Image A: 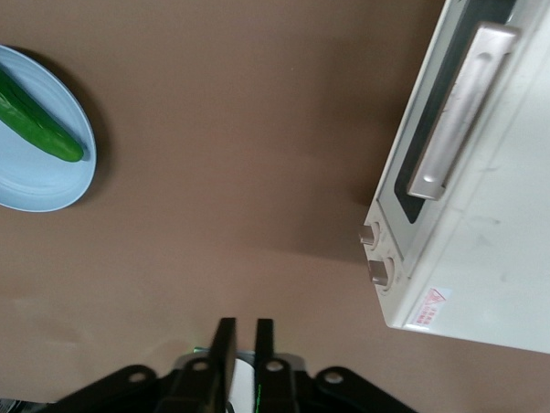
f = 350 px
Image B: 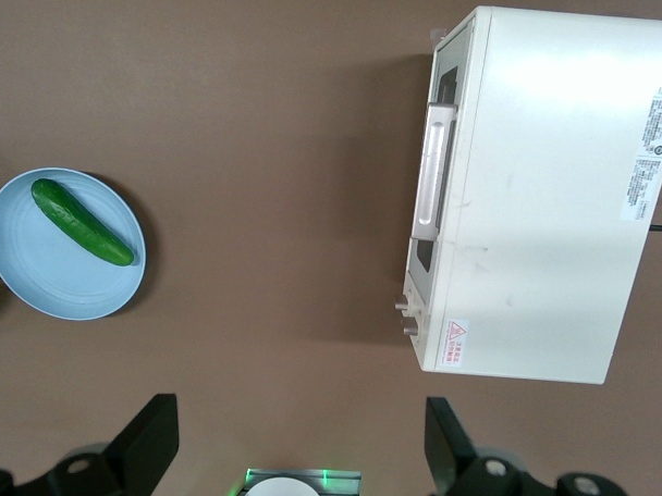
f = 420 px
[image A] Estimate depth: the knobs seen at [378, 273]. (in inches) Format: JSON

{"estimate_in": 14.8}

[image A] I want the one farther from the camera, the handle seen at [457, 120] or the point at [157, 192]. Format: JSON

{"estimate": "point at [157, 192]"}

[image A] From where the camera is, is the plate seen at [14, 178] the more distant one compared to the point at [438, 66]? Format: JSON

{"estimate": true}

